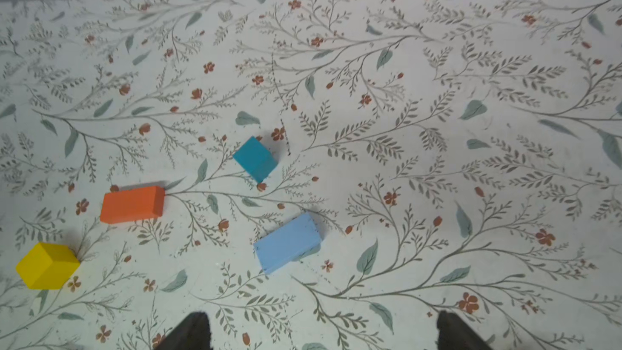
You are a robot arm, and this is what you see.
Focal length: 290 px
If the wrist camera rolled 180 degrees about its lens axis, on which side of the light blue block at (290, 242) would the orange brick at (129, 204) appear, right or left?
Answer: Right.
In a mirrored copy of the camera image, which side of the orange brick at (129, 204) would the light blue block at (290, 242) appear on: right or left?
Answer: Left.
